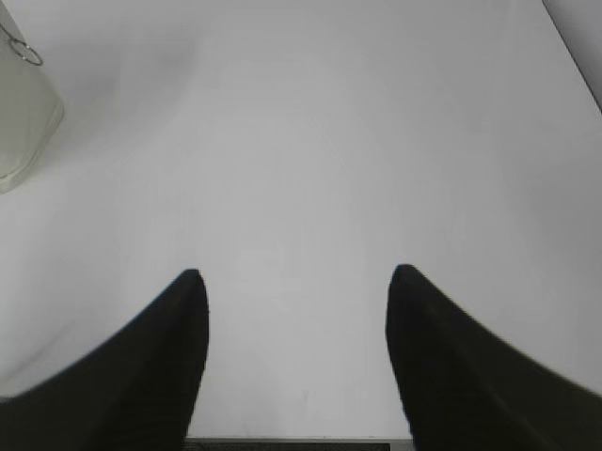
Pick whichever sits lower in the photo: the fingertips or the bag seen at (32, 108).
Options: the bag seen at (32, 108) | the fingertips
the fingertips
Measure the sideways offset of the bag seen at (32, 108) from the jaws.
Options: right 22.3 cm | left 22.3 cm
left 22.3 cm
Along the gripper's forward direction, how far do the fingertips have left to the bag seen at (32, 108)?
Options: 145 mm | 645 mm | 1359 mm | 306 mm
306 mm
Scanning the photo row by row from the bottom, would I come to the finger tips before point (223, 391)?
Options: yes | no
no
